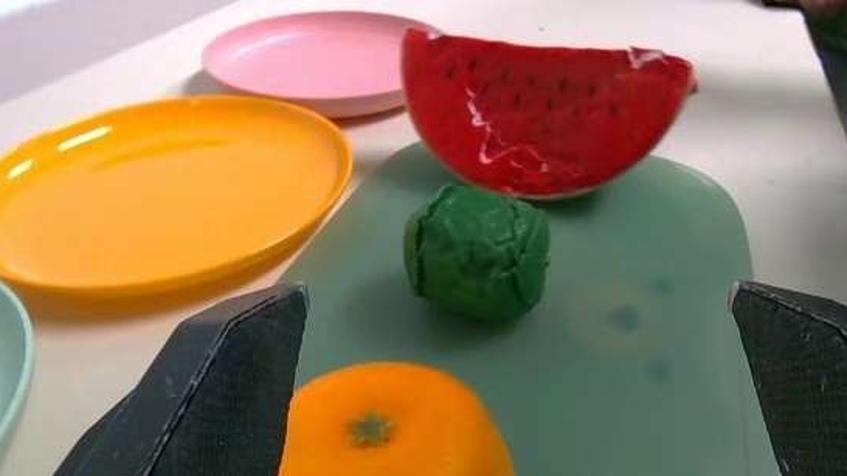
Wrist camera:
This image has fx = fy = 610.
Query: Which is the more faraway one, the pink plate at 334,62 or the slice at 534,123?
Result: the pink plate
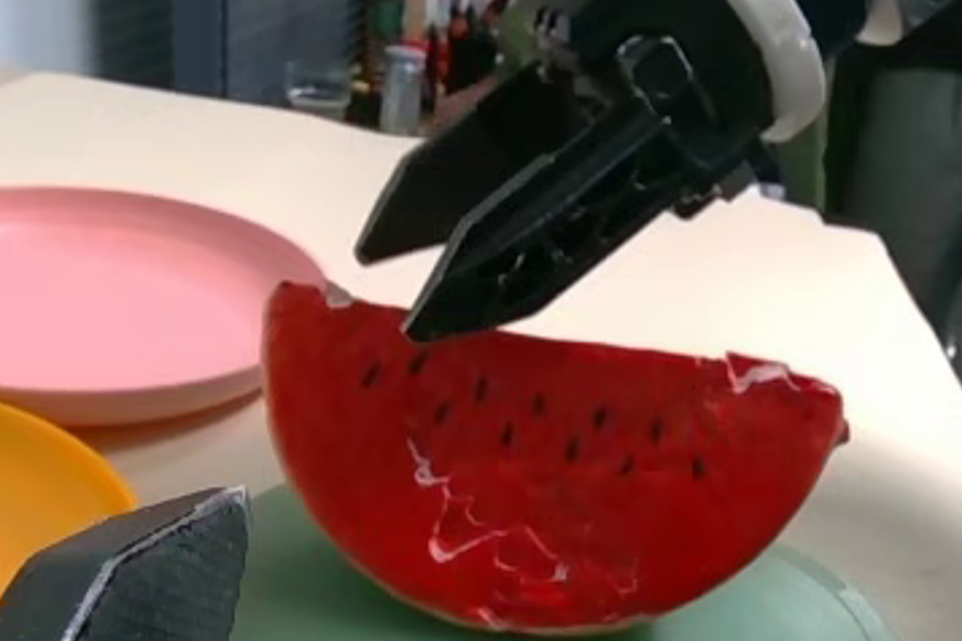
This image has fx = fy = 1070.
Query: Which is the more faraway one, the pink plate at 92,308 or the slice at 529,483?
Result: the pink plate
